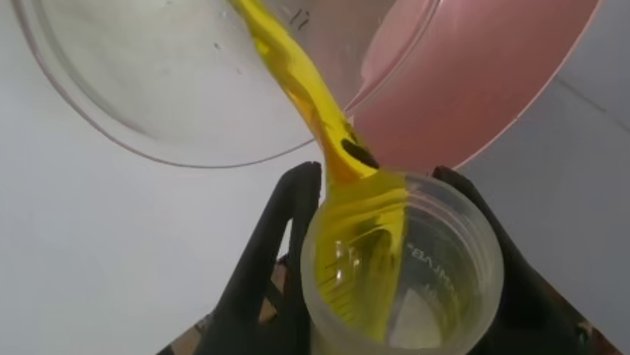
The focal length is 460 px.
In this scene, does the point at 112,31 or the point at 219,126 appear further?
the point at 219,126

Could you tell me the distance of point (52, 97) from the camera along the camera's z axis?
178mm

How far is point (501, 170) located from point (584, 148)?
0.130m

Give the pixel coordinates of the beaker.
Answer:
(128, 70)

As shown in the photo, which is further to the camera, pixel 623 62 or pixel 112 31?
pixel 623 62

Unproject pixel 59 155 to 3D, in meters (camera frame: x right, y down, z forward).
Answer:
(-0.107, -0.009, 0.196)

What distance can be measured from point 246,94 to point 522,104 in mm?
150

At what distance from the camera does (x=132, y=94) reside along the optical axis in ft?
0.646

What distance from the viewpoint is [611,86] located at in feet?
1.094

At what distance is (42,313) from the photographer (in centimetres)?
25.6

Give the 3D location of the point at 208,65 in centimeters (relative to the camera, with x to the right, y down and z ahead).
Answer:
(-4.7, -5.0, 20.8)

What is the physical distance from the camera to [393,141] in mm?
244

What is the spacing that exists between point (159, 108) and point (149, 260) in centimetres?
11.1

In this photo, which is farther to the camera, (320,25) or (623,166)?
(623,166)

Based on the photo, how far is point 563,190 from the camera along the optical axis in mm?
459

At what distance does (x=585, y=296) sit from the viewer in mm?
502

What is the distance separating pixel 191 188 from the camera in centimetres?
25.7

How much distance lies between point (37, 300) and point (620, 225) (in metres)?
0.472
